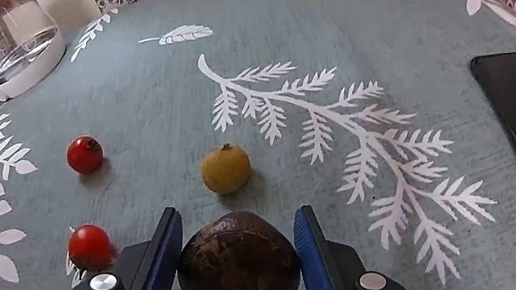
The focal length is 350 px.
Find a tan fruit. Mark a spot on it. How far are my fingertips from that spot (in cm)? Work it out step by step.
Where the fingertips would meet: pixel (241, 223), depth ≈ 12.9 cm
Tan fruit: pixel (227, 166), depth ≈ 19.2 cm
Ahead = object depth − fingertip depth = 19.2 − 12.9 = 6.3 cm
Right of the fingertips ≈ -0.7 cm
Down from the fingertips ≈ -1.5 cm
Total distance = √(ahead² + right² + down²) = √(6.3² + (-0.7)² + (-1.5)²) = 6.5 cm
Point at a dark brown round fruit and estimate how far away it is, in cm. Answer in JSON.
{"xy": [239, 271], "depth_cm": 9.9}
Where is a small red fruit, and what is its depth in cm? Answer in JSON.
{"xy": [86, 153], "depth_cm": 24.9}
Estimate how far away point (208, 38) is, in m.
0.356
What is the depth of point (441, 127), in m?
0.185
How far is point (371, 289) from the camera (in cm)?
7.1
